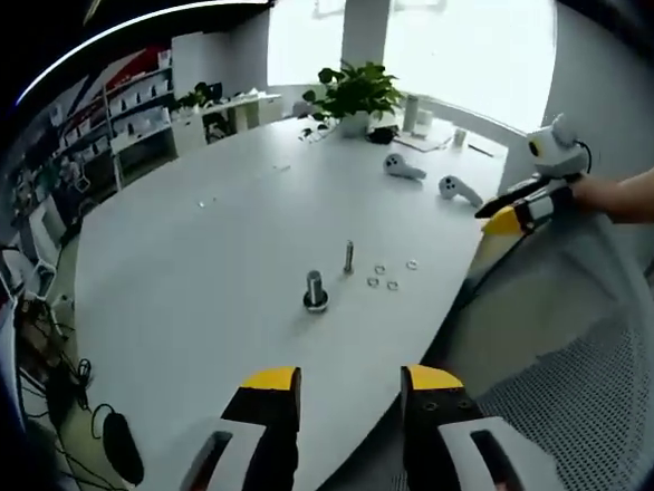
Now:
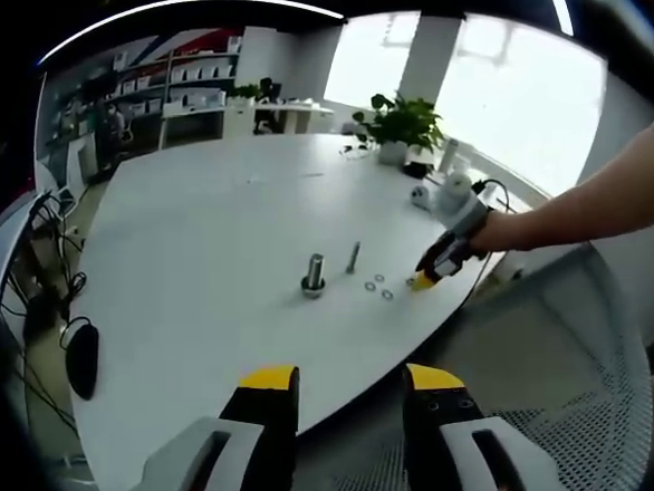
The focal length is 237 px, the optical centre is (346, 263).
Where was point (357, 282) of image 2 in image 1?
[359, 281]
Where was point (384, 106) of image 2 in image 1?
[333, 79]
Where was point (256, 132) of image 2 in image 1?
[208, 137]
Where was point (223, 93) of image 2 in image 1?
[166, 109]
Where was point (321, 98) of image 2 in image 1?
[266, 85]
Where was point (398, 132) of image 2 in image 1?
[355, 102]
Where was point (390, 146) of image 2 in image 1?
[350, 119]
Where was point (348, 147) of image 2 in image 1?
[307, 130]
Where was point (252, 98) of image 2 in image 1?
[196, 106]
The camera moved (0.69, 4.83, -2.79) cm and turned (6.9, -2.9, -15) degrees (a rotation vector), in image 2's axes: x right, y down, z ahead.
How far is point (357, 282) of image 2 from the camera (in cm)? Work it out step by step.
Same point in image 1: (359, 281)
Lens distortion: small
Without the rotation = (359, 281) rotated by (-6.9, 2.9, 15) degrees = (362, 314)
Disparity in y = 314 - 282 = 32 px
Pixels from centre = 314 - 263 = 51 px
Depth = (focal length × move down - pixels from centre × move ahead) / disparity = (237 × 4.83 - 51 × (-2.79)) / 32 = (1144.71 - (-142.29)) / 32 = 1287 / 32 = 40.2 cm
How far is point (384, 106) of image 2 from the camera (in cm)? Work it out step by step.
Same point in image 1: (333, 79)
Lens distortion: too large to triangulate
Depth ≈ 87.1 cm
